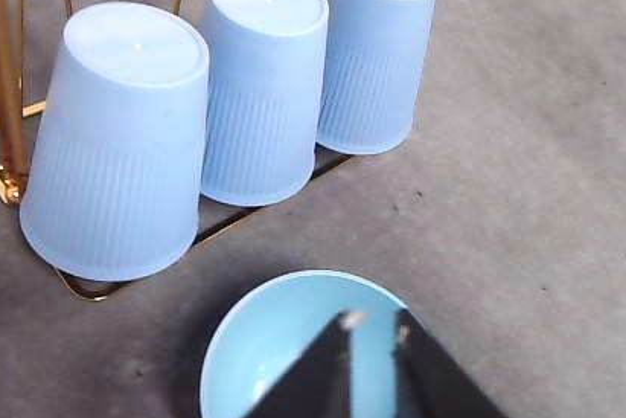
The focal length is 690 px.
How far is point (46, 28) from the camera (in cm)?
46.3
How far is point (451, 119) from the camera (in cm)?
53.9
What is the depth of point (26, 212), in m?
0.325
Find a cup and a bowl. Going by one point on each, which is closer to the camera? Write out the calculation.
Cup: pixel (110, 208), depth ≈ 30.1 cm
Bowl: pixel (262, 334), depth ≈ 35.2 cm
Depths: 30.1 < 35.2
Closer to the camera: cup
